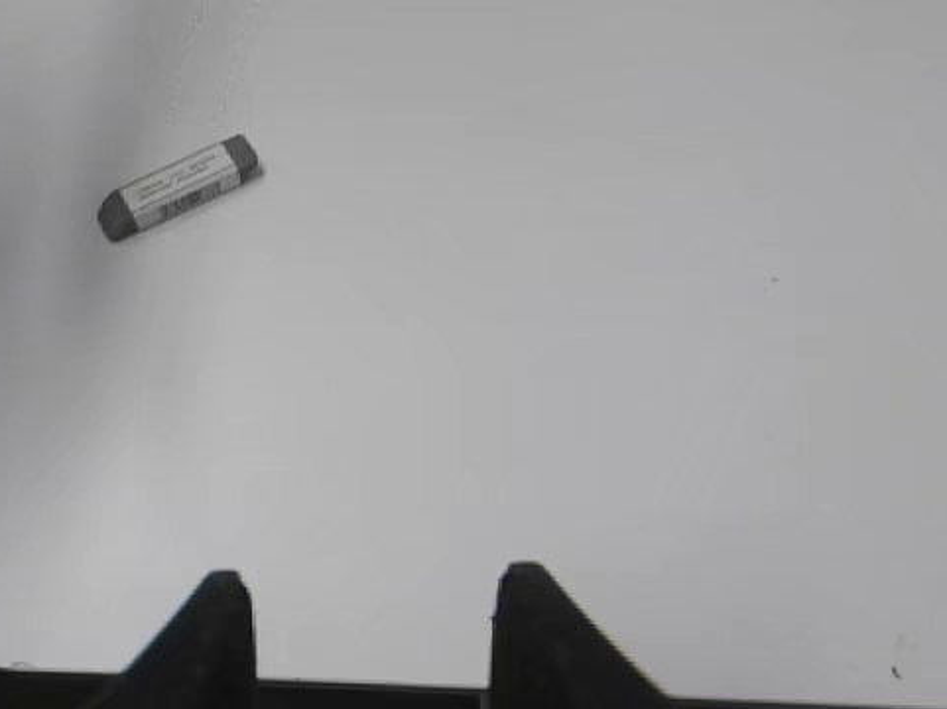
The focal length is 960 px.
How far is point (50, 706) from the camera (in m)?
0.309
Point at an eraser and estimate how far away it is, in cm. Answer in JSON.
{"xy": [180, 188], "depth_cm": 36.9}
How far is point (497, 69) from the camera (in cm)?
40.7
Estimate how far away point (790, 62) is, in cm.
41.3
